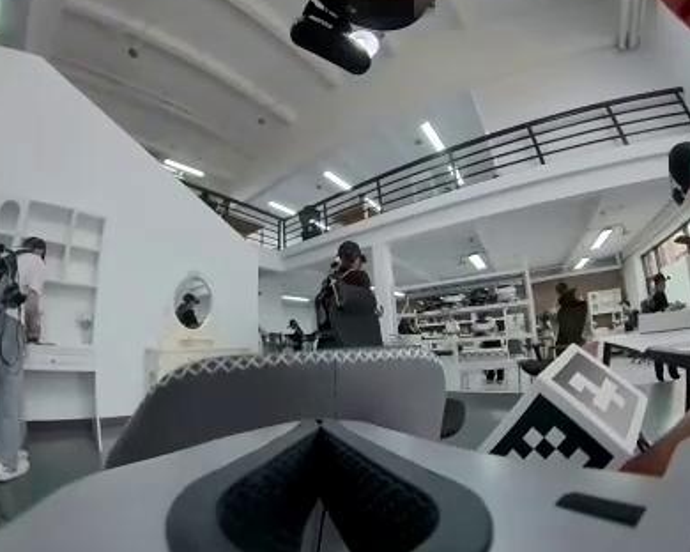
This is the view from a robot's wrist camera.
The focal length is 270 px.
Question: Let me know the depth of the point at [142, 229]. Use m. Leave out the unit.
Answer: 2.146

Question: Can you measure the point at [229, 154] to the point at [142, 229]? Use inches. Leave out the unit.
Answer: 197.5

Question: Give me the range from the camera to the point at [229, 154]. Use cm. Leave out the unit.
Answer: 623.3

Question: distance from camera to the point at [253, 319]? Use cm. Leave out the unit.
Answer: 318.7

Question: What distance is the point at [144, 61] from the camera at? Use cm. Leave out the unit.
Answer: 341.9

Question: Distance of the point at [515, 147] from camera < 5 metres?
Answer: Yes

